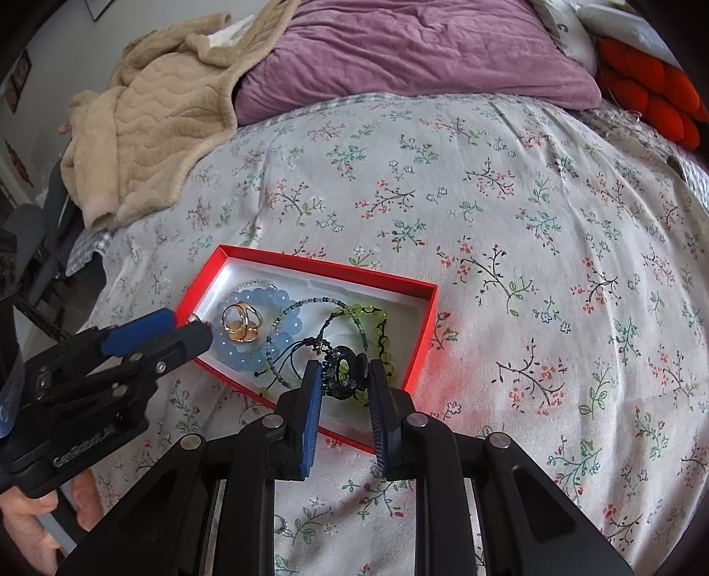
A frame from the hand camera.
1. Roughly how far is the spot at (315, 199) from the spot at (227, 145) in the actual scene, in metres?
0.279 m
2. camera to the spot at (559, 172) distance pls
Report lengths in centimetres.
20.9 cm
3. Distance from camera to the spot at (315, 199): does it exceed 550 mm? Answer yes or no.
no
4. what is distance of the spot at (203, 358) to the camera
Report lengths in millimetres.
169 mm
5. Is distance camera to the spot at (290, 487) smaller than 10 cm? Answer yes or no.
no
